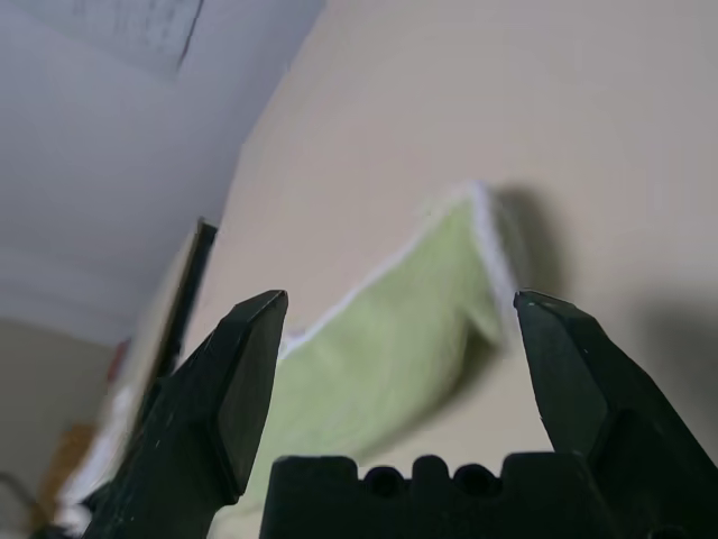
How far back from the lens is the point at (573, 474)?
a: 6.2 centimeters
b: 3.0 centimeters
a

Give the depth of the point at (654, 344) relative to the camera.
a: 21.0 centimeters
b: 6.3 centimeters
c: 9.4 centimeters
d: 14.1 centimeters
d

Work out how far the point at (157, 357) is from the camera's viewpoint.
a: 87.0 centimeters
b: 177.3 centimeters
c: 253.1 centimeters
d: 124.2 centimeters
d

